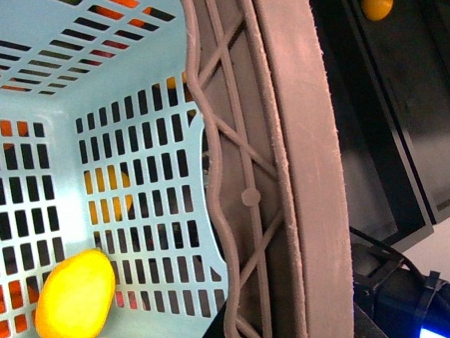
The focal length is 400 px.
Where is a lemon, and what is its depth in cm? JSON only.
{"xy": [76, 297], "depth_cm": 30.7}
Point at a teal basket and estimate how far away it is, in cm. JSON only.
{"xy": [63, 125], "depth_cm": 33.9}
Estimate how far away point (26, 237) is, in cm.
31.3
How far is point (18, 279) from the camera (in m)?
0.30
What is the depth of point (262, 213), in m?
0.07
